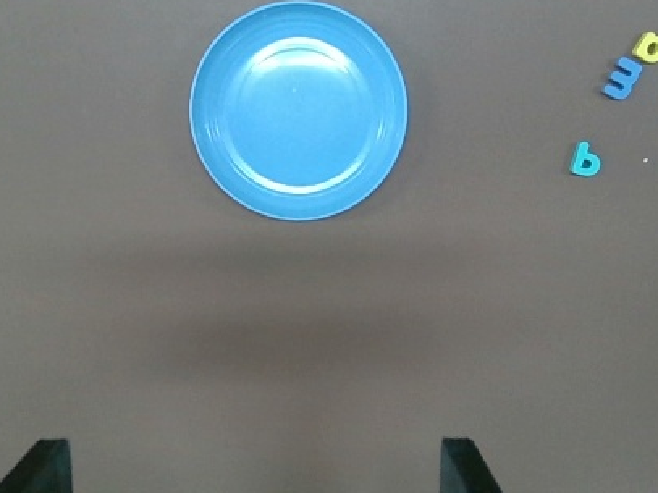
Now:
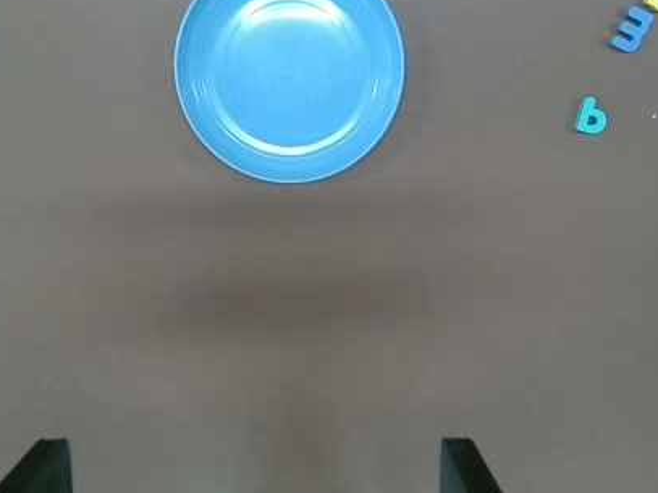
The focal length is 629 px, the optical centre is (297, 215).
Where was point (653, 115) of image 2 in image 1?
[645, 159]
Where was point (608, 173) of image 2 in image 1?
[603, 214]
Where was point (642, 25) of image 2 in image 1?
[632, 74]
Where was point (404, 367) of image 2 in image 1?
[407, 403]
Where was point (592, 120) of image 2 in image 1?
[586, 163]
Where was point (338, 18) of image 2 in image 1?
[345, 65]
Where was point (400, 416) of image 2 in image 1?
[402, 452]
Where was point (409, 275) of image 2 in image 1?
[412, 311]
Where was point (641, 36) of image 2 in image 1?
[630, 85]
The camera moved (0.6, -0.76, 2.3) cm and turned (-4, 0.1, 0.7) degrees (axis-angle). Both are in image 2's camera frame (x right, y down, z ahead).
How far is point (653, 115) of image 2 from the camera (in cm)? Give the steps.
In image 1: (645, 159)
Lens distortion: small
Corrected for the turn = (645, 159) rotated by (4, -0.1, -0.7) degrees = (646, 110)
Shift in x = 646 − 653 = -7 px, too small to triangulate
Depth by eye ≈ 57.5 cm
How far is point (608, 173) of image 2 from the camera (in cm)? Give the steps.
In image 1: (603, 214)
Lens distortion: small
Corrected for the turn = (603, 214) rotated by (4, -0.1, -0.7) degrees = (602, 166)
Shift in y = 166 − 173 = -7 px, too small to triangulate
Depth by eye ≈ 58.8 cm
